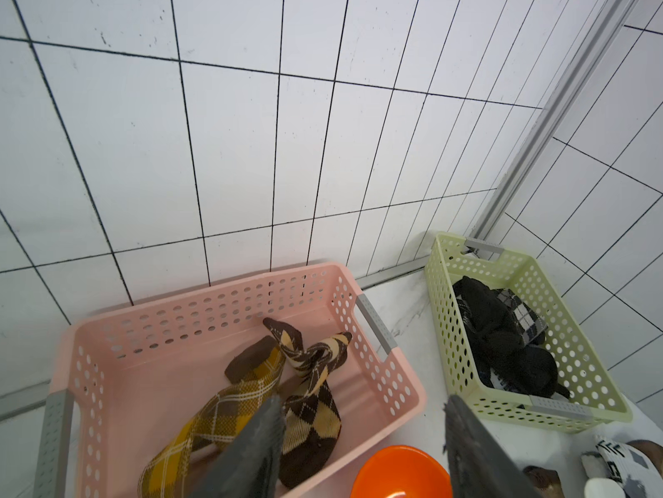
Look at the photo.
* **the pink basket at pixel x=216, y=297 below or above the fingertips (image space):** above
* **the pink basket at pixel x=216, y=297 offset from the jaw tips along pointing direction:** 20.9 centimeters
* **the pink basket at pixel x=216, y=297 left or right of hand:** left
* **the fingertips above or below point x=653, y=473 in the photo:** above
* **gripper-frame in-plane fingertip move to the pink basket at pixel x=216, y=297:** left 16.1 centimeters and down 10.9 centimeters
